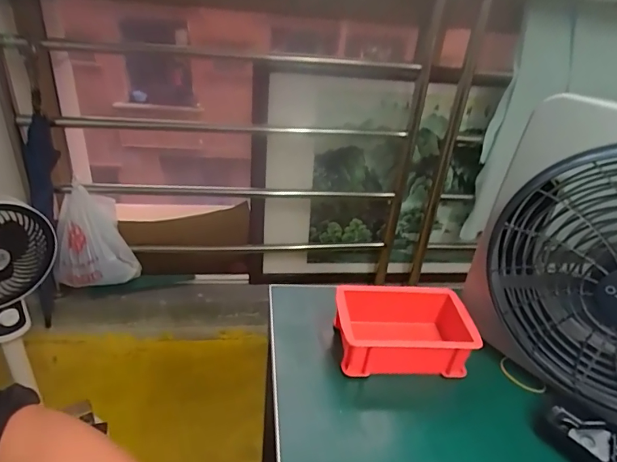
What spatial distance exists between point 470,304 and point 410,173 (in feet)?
3.366

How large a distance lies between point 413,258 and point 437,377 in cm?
123.4

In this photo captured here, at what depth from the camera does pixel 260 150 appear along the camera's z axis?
138.1cm

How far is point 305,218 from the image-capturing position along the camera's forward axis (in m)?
1.475

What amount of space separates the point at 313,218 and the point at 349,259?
24.9 centimetres

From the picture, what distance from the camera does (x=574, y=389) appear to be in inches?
18.43

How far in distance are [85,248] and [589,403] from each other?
1.380 m

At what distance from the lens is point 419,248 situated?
1.640 meters

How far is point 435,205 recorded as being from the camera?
150.1cm

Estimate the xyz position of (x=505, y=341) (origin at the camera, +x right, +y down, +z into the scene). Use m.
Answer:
(0.230, 0.129, 0.518)

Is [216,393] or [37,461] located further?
[216,393]

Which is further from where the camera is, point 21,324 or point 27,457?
point 21,324

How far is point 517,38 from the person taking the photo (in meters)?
1.247

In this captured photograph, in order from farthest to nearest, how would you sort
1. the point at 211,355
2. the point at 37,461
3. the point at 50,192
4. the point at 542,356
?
the point at 211,355, the point at 50,192, the point at 542,356, the point at 37,461

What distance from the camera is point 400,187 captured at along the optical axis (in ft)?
4.901

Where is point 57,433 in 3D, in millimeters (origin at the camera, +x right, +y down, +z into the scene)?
(-172, 139, 304)

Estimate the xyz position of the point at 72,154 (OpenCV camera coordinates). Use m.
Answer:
(-1.075, -0.350, 2.024)

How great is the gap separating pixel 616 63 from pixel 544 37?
1.195 feet

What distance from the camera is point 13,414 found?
30.6cm

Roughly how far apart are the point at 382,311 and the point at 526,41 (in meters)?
1.084

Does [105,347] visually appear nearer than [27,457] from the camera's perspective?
No

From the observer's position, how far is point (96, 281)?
139.9 centimetres

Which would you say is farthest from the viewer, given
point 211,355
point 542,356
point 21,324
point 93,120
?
point 211,355
